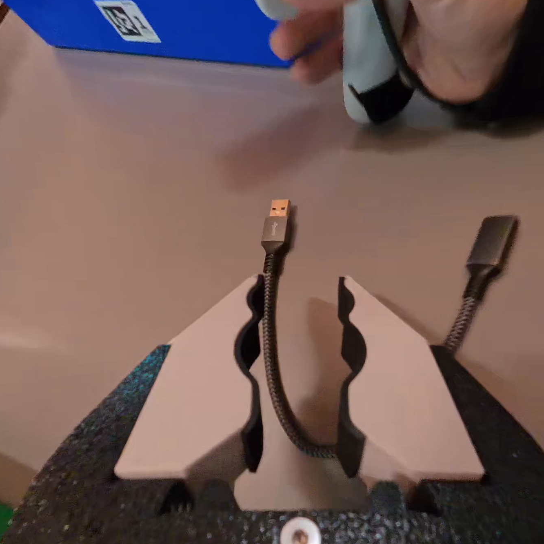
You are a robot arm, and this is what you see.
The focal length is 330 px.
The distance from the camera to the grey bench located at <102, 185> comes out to 0.282 m.
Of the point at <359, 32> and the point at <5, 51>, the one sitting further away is the point at <5, 51>.
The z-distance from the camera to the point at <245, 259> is 0.214 m.
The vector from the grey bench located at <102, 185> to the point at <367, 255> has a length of 0.215 m.
